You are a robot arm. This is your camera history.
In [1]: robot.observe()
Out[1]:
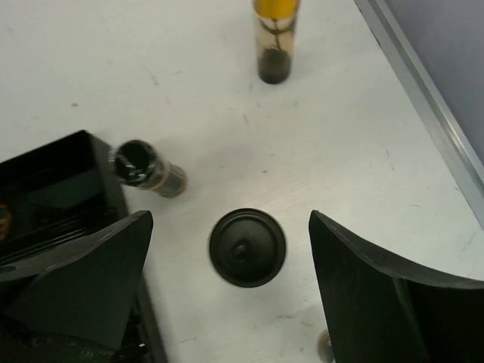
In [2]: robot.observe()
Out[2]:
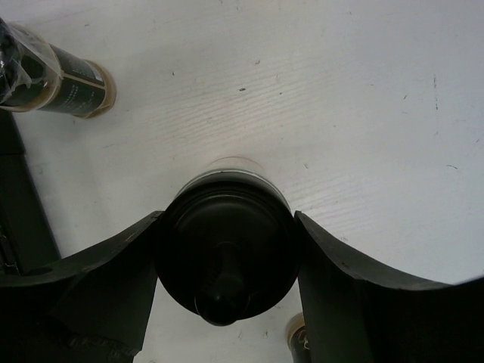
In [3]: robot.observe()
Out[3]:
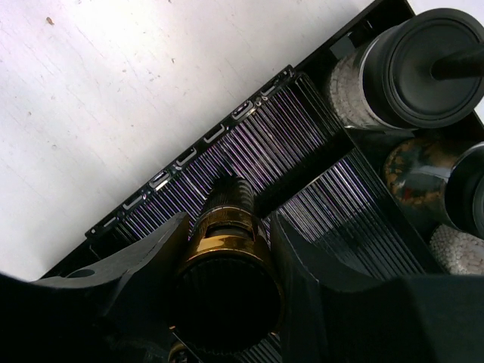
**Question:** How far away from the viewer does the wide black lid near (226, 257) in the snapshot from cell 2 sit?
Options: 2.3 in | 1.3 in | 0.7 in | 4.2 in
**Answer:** 4.2 in

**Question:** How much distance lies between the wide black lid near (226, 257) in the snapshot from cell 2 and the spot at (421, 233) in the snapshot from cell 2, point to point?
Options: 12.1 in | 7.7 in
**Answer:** 7.7 in

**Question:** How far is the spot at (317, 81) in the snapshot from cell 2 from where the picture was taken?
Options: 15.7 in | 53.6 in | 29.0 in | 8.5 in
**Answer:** 8.5 in

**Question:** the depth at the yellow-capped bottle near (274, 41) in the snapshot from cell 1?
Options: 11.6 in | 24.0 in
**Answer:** 11.6 in

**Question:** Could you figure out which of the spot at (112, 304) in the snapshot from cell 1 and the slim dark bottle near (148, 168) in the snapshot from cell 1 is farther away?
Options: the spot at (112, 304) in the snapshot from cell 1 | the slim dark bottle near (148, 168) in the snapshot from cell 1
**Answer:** the slim dark bottle near (148, 168) in the snapshot from cell 1

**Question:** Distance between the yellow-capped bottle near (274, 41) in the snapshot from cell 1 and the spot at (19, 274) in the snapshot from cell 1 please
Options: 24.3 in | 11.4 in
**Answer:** 11.4 in

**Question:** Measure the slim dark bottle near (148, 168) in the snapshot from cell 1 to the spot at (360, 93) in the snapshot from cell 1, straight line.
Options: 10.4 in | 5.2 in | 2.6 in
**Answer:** 10.4 in

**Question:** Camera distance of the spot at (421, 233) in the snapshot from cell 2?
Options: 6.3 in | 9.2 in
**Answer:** 9.2 in

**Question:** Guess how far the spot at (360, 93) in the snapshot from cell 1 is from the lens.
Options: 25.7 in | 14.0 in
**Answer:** 14.0 in

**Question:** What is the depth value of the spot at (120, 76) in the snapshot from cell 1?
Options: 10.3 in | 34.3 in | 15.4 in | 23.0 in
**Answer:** 15.4 in

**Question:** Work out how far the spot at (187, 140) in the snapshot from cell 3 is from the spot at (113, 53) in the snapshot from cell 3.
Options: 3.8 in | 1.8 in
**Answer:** 3.8 in

